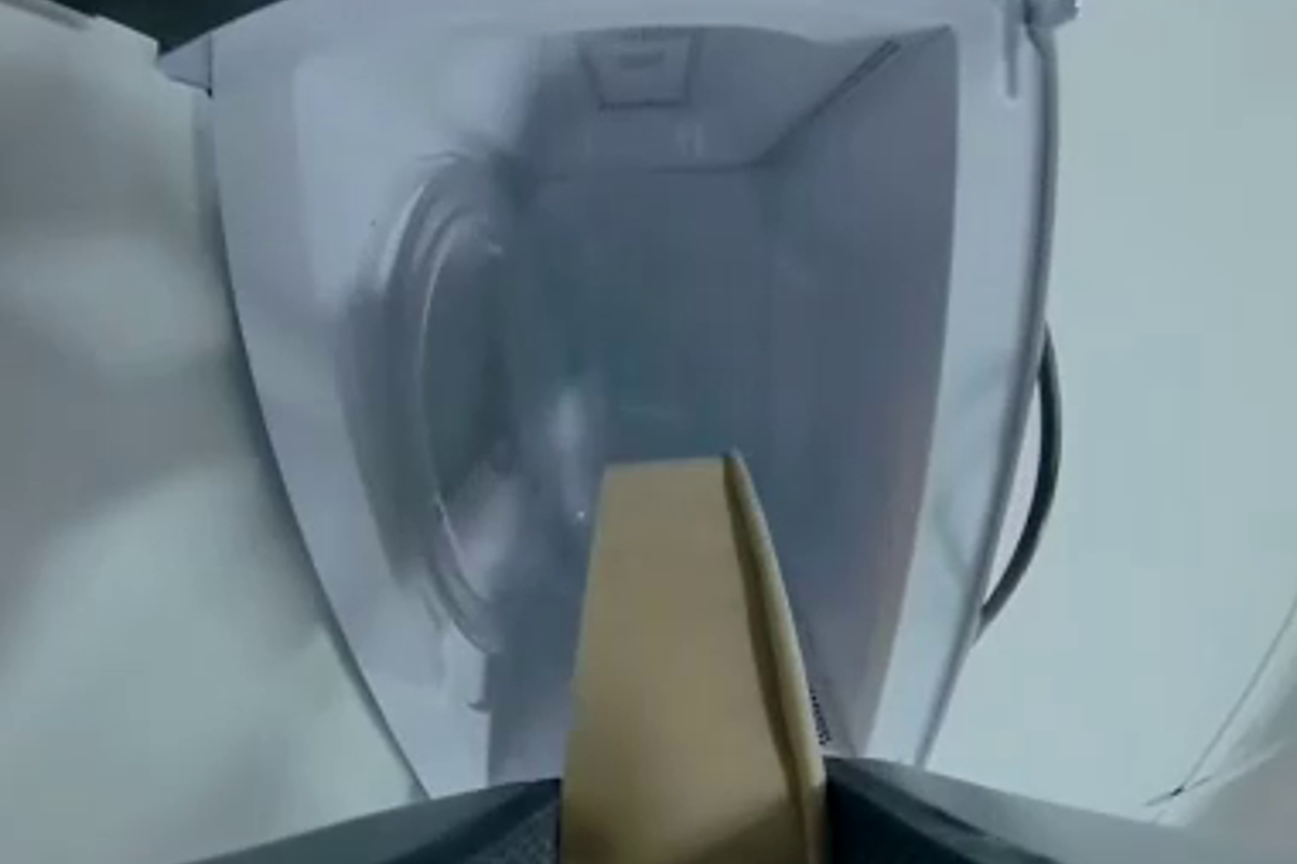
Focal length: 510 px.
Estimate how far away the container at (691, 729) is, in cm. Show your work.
True size ~ 4.8 cm
Edges: (575, 727), (814, 727)
Apparent size = 814 - 575 = 239 px
Distance = focal length * true size / apparent size = 510 * 4.8 / 239 = 10.2 cm
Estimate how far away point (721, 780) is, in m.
0.09
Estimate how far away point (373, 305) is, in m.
0.16
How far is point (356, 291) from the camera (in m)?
0.15
